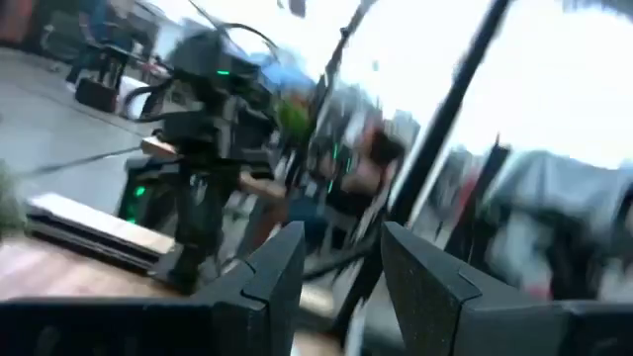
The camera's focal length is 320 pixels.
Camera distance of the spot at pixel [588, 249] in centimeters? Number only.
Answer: 194
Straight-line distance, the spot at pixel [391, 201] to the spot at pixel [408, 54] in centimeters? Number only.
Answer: 218
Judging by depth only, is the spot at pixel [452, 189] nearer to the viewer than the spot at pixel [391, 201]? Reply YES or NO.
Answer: NO.
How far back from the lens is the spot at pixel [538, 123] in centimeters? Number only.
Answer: 231
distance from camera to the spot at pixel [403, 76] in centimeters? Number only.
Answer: 250
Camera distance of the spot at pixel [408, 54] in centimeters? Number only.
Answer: 251
